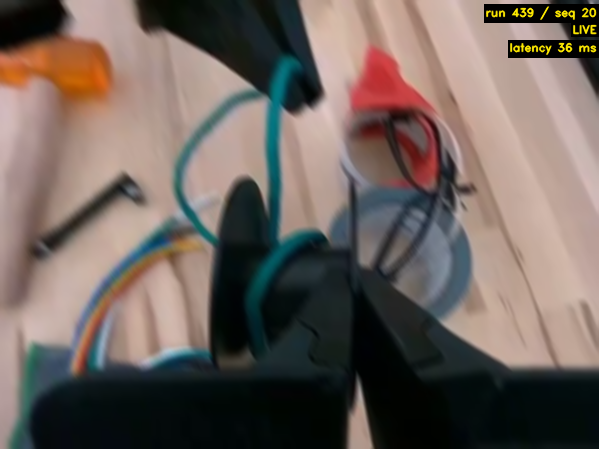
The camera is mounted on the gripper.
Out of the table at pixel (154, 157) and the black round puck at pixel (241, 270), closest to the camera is the black round puck.
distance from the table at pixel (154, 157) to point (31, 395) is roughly 8.8 in
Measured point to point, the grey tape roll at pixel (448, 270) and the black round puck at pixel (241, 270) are 8.1 in apart.
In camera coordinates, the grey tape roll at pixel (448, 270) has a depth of 11.1 in.
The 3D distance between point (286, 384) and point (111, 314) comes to 14.2 in.
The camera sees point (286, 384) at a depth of 1.4 in.
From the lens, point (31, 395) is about 13.0 in away.
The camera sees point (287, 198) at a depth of 14.8 in.
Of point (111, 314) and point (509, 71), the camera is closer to point (111, 314).
